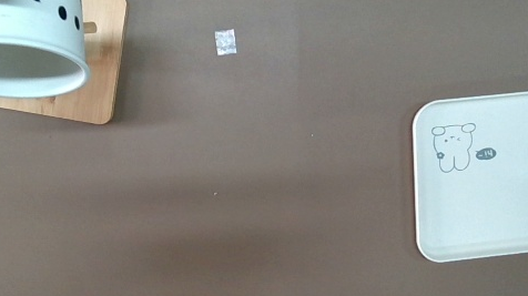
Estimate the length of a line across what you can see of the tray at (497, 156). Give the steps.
True span ≈ 21.9 cm
Edge pixels: (492, 95), (507, 253)
Span in the image = √((507 − 492)² + (253 − 95)²) = 159 px
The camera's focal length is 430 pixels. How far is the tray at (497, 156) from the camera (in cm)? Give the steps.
Depth = focal length × true span ÷ span in the image = 430 × 21.9 ÷ 159 = 59.2 cm
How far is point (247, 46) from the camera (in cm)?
54.3
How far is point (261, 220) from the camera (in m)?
0.572
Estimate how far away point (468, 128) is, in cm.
56.5
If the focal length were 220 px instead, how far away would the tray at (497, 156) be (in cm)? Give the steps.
Depth = focal length × true span ÷ span in the image = 220 × 21.9 ÷ 159 = 30.3 cm
